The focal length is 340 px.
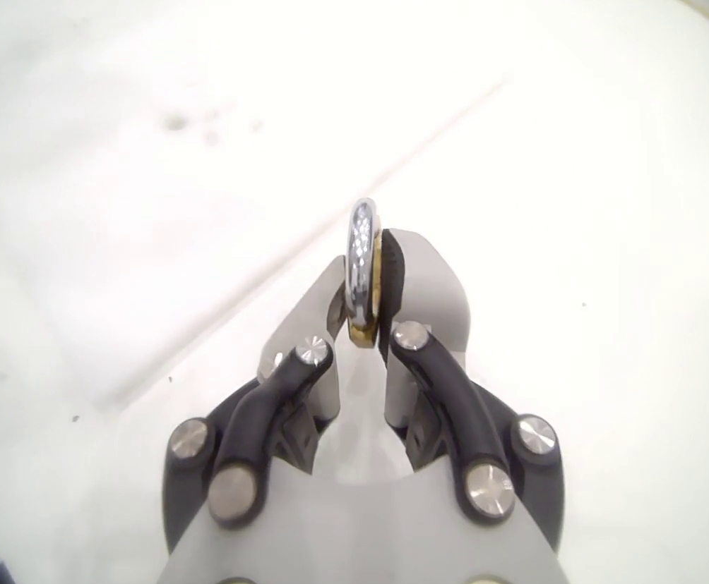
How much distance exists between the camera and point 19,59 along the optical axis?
8.68 inches

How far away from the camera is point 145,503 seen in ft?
0.476

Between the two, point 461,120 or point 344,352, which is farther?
point 461,120

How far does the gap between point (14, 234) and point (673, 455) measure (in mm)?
351

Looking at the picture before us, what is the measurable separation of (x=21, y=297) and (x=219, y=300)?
0.333 feet

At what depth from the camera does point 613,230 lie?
0.181m

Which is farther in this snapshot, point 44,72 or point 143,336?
point 44,72

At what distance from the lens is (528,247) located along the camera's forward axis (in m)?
0.178

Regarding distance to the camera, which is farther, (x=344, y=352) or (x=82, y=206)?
(x=82, y=206)

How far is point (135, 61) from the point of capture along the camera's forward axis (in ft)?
0.712

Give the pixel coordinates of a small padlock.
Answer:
(364, 263)

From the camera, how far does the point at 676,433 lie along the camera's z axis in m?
0.150

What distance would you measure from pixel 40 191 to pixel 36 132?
4.7 centimetres

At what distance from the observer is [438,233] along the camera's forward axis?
180 millimetres

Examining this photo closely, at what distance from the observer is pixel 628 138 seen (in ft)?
0.658

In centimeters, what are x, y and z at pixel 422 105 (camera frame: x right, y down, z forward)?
(4.4, -12.1, 20.6)

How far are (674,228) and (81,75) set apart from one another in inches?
15.43

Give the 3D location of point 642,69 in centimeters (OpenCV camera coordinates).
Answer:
(22.1, -16.9, 22.0)
